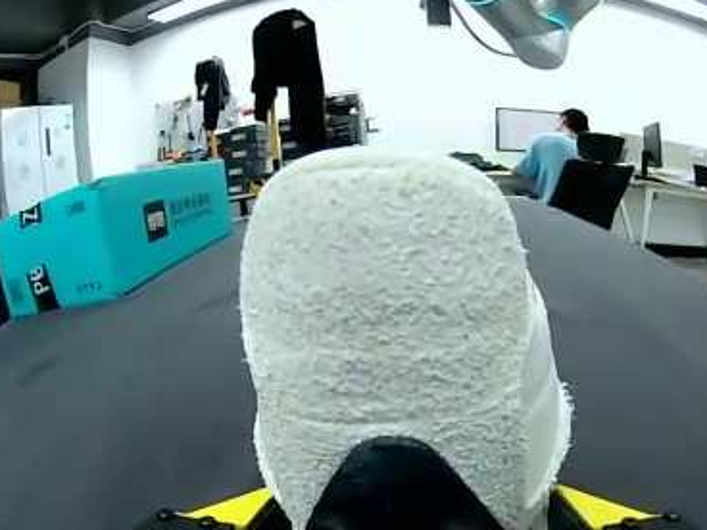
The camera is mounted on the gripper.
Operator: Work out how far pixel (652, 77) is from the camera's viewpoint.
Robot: ~262.9 centimetres
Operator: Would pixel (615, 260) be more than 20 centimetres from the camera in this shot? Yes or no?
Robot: Yes
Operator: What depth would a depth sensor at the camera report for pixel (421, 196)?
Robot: ~7.6 centimetres
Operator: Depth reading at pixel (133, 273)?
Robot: ~50.2 centimetres
